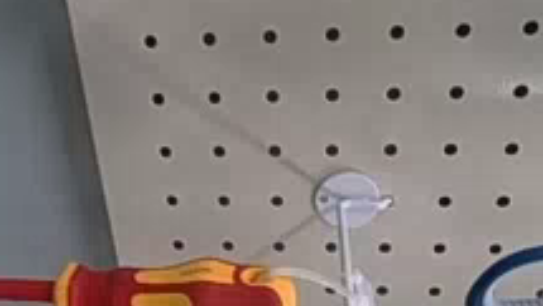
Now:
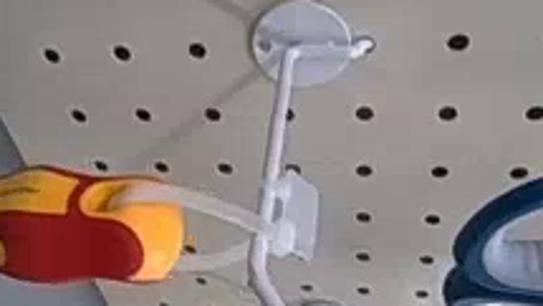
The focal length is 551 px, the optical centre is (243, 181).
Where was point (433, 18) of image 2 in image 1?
[429, 187]
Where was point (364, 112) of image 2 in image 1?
[385, 246]
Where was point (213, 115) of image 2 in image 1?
[279, 247]
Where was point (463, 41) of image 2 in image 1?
[447, 200]
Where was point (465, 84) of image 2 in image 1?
[450, 228]
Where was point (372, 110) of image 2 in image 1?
[390, 245]
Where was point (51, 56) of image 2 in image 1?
[172, 201]
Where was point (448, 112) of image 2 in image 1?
[439, 247]
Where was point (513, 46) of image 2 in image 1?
[478, 205]
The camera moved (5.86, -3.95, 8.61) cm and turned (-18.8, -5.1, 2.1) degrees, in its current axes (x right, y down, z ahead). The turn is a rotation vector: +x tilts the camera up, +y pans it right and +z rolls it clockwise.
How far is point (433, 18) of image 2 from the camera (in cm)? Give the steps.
Same point in image 1: (429, 187)
Lens distortion: small
With the camera's turn undone = (429, 187) rotated by (18.8, 5.1, -2.1) degrees = (495, -12)
Shift in x = 495 - 433 = 62 px
Pixels from centre = 495 - 243 = 252 px
Depth = (focal length * move right - pixels from centre * move ahead) / shift = (551 * 5.86 - 252 * 8.61) / 62 = (3228.86 - 2169.72) / 62 = 1059.14 / 62 = 17.1 cm
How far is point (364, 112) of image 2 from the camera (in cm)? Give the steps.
Same point in image 1: (385, 246)
Lens distortion: small
With the camera's turn undone = (385, 246) rotated by (18.8, 5.1, -2.1) degrees = (441, 56)
Shift in x = 441 - 364 = 77 px
Pixels from centre = 441 - 243 = 198 px
Depth = (focal length * move right - pixels from centre * move ahead) / shift = (551 * 5.86 - 198 * 8.61) / 77 = (3228.86 - 1704.78) / 77 = 1524.08 / 77 = 19.8 cm
